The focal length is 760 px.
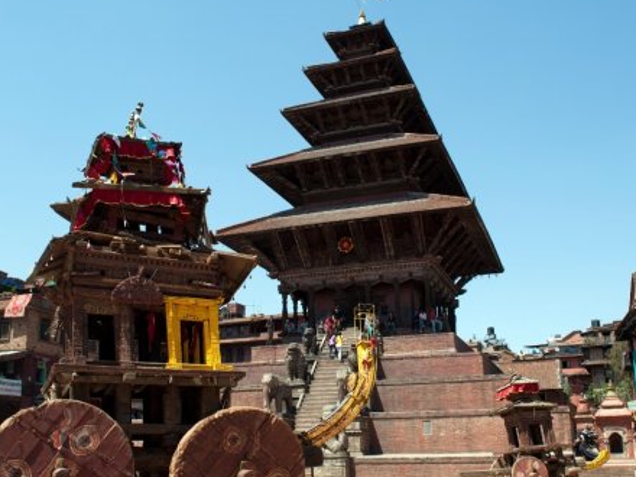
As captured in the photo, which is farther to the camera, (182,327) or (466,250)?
(466,250)

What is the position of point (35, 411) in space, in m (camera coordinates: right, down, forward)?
(-3.45, 2.11, 9.25)

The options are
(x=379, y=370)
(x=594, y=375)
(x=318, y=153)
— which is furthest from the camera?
(x=594, y=375)

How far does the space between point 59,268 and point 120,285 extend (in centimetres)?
96

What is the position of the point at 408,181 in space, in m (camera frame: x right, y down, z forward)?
(4.19, -2.64, 35.44)

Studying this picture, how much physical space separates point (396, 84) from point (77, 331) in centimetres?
3403

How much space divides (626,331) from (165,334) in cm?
4291

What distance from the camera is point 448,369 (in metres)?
27.1

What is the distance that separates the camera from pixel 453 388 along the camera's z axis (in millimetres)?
25191

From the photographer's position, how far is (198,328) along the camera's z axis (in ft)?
38.5

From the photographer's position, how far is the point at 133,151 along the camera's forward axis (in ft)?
41.9

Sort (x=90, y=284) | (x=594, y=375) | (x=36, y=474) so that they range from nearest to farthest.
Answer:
(x=36, y=474) < (x=90, y=284) < (x=594, y=375)

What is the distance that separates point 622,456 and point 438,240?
1309 centimetres

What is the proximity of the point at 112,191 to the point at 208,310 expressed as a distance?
2.49 m

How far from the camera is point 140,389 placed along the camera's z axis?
1137 centimetres

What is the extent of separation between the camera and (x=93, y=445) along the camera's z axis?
946 centimetres

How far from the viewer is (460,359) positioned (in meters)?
27.0

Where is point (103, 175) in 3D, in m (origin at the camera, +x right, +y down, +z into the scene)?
(-3.54, -1.03, 12.58)

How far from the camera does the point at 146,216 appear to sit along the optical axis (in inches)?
500

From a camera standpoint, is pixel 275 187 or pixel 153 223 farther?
pixel 275 187

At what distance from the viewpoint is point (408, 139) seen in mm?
34678

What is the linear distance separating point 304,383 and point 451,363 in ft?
17.4

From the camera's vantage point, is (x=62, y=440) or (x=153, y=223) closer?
(x=62, y=440)
